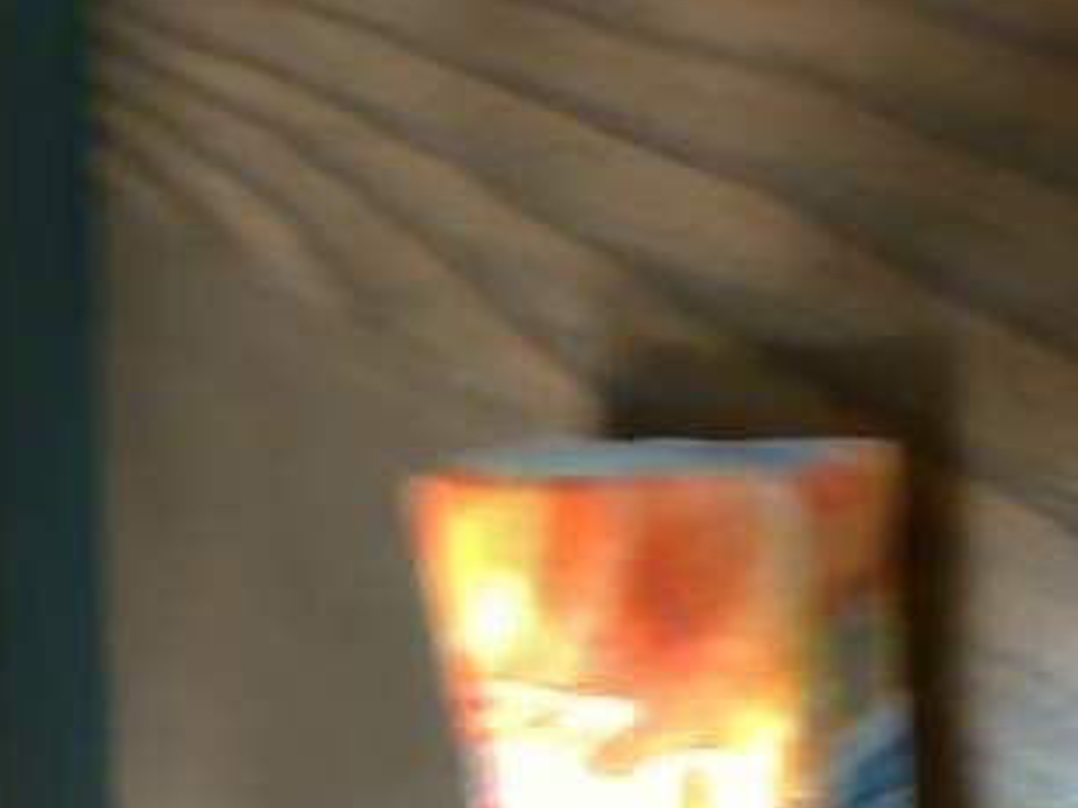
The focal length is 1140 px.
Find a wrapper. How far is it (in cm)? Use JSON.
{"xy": [659, 575], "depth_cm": 11.0}
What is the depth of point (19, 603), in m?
0.293
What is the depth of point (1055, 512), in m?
0.108
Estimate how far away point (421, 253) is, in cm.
17.6
